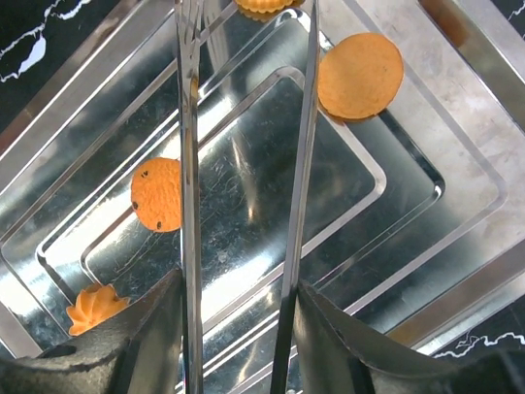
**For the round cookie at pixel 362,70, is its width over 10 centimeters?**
No.

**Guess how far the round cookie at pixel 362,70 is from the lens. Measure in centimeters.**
19.3

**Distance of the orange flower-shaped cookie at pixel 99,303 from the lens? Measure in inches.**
9.3

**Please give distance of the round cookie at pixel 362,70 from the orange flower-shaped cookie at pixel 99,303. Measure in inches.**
7.9

